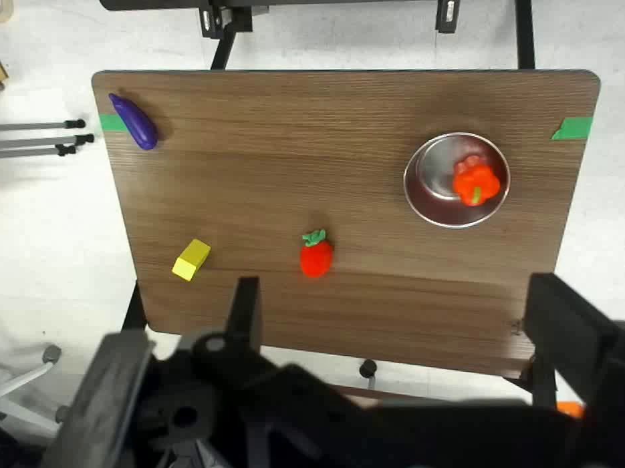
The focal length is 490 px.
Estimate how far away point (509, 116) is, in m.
0.567
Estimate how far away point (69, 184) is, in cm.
163.4
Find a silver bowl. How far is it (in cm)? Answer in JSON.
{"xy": [429, 157], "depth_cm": 60.6}
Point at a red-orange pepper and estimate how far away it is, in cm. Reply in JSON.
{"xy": [476, 184], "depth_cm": 55.2}
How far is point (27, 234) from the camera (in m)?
1.792
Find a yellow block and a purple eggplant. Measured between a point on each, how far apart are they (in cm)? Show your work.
Yellow block: pixel (191, 260), depth ≈ 73.7 cm
Purple eggplant: pixel (134, 123), depth ≈ 65.5 cm
Offset across the image ≈ 19.4 cm
Depth offset = 73.7 - 65.5 = 8.2 cm
Straight-line distance = √(offset across the image² + depth offset²) = √(19.4² + 8.2²) = 21.1 cm
